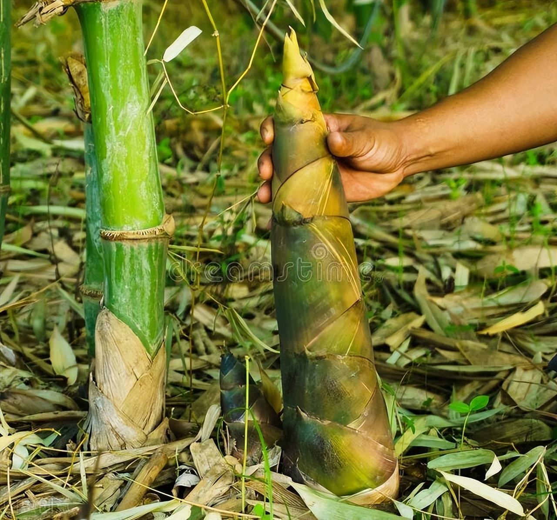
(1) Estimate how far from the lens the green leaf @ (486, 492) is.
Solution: 861mm.
